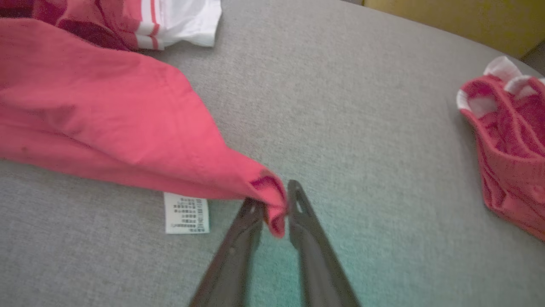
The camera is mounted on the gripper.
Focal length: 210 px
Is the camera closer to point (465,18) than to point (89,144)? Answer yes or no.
no
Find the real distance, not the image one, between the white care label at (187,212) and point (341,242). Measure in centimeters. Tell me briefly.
It's about 9.7 centimeters.
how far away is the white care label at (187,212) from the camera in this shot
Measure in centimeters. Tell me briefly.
12.8 centimeters.
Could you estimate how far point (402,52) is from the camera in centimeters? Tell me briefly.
About 21.6 centimeters.
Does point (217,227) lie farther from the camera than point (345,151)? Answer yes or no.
no
